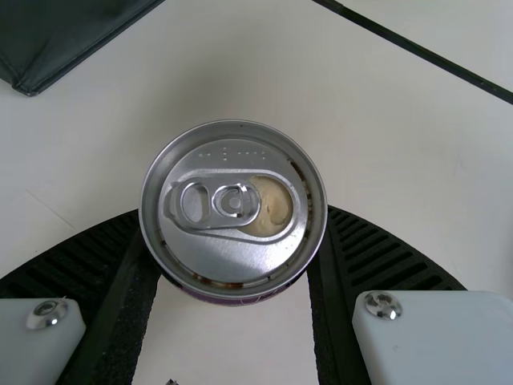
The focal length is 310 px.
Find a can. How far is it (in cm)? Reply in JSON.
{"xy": [234, 210], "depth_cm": 10.3}
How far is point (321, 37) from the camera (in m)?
0.334
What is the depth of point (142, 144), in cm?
26.4
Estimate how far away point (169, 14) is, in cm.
32.6
